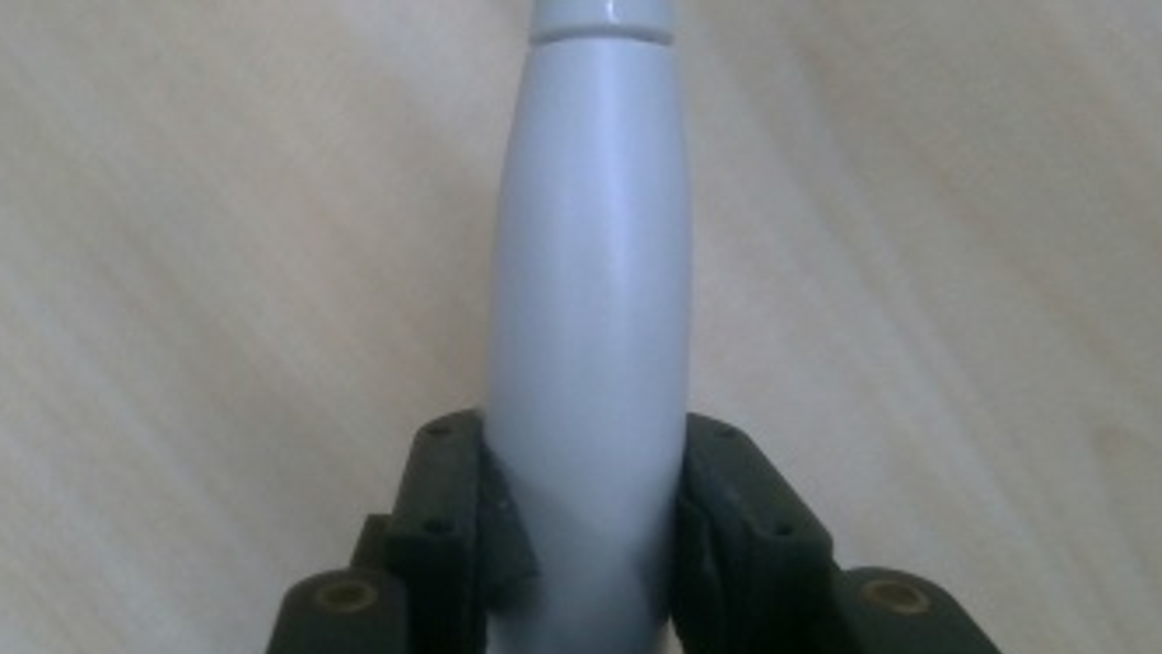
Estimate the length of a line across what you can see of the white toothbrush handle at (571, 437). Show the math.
Real size ~ 2.2 cm
Opposite edges: (489, 433), (681, 444)
Size in pixels = sqrt((681 - 489)**2 + (444 - 433)**2) = 192 px
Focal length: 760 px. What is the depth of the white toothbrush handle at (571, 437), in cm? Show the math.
Distance from the camera = focal length * real size / size in pixels = 760 * 2.2 / 192 = 8.7 cm
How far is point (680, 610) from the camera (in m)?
0.090
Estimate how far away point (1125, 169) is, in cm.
14.7
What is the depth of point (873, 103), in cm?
14.4
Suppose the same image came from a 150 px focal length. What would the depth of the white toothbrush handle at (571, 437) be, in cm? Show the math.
Distance from the camera = focal length * real size / size in pixels = 150 * 2.2 / 192 = 1.7 cm
